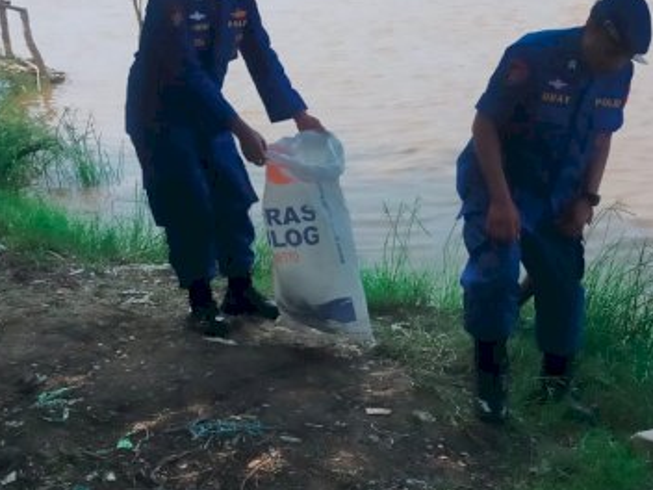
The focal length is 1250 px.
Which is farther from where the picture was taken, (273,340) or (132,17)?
(132,17)

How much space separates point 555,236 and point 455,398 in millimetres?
643

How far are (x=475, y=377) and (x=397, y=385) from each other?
12.8 inches

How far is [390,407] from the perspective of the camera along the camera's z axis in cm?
400

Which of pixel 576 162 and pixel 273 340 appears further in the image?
pixel 273 340

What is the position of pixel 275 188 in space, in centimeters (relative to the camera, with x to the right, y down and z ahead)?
(-17, -20, 433)

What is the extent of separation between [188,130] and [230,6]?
455 mm

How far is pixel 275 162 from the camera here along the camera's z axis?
4.33 m

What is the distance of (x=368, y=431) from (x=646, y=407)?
987 millimetres

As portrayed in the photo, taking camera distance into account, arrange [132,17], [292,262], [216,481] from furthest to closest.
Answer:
[132,17]
[292,262]
[216,481]

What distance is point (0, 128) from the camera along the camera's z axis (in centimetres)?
984

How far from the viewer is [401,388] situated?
416 cm

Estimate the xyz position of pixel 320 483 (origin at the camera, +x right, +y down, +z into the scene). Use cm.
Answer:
(-1, 65, 348)

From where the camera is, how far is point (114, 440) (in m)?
3.76

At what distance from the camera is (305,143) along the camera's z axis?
436 cm

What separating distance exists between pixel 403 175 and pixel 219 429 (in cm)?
748

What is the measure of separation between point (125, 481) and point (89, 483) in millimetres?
91

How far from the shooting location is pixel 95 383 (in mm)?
4168

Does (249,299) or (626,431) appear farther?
(249,299)

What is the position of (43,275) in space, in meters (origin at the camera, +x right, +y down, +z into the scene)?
(-1.21, 0.13, 5.61)

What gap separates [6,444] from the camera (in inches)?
147

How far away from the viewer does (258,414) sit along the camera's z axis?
12.8 ft

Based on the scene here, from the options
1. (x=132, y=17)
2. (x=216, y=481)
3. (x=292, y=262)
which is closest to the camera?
(x=216, y=481)
